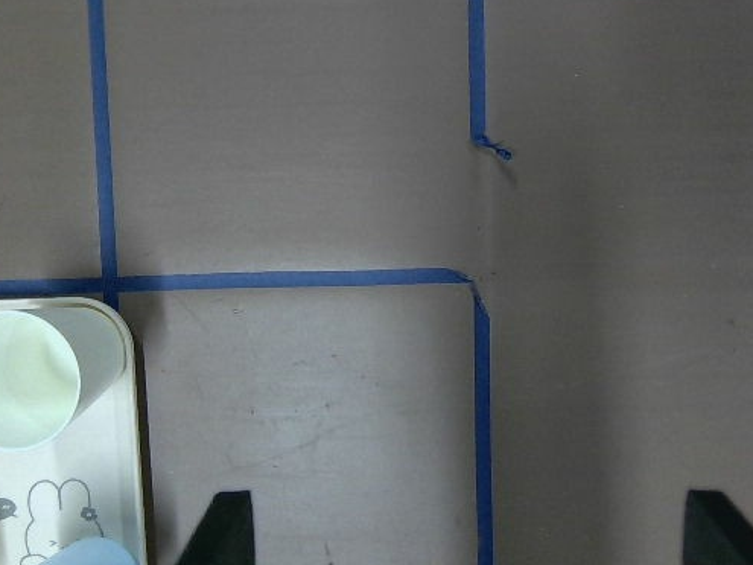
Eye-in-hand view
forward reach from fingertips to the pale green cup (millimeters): 270
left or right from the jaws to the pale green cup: left
